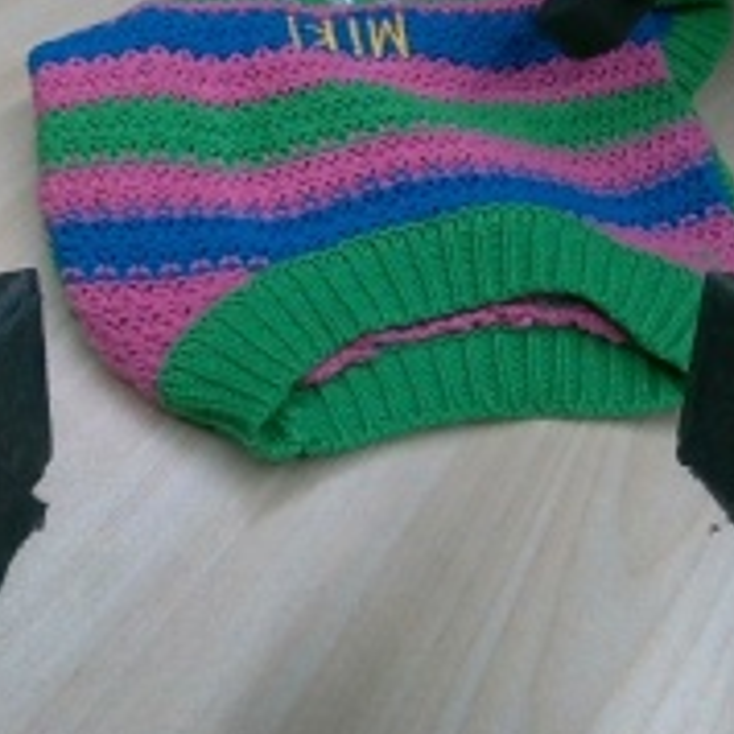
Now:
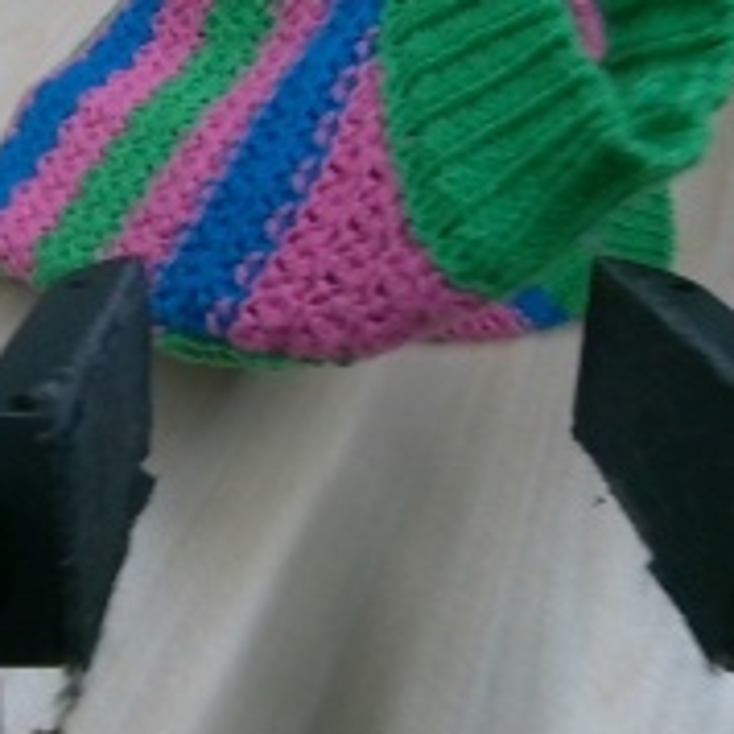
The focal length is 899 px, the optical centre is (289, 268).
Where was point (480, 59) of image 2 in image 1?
moved
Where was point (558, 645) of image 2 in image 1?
[596, 531]
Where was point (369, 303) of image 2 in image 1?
moved
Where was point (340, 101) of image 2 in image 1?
moved
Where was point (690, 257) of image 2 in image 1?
out of view
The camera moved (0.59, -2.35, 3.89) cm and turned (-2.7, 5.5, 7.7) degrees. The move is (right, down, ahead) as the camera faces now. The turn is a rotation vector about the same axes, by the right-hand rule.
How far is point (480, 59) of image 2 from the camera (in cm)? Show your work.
Match in image 1: it moved, so can't triangulate
Depth by eye ≈ 10.8 cm
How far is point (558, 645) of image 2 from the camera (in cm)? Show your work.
Match in image 1: (596, 531)
Lens distortion: small
Corrected for the turn = (596, 531) rotated by (2.7, -5.5, -7.7) degrees = (528, 443)
Parallax in y = 443 - 645 = -202 px
Pixels from centre = 443 - 268 = 175 px
Depth = (focal length * move down - pixels from centre * move ahead) / parallax = (899 * (-2.35) - 175 * 3.89) / (-202) = (-2112.65 - 680.75) / (-202) = -2793.4 / (-202) = 13.8 cm
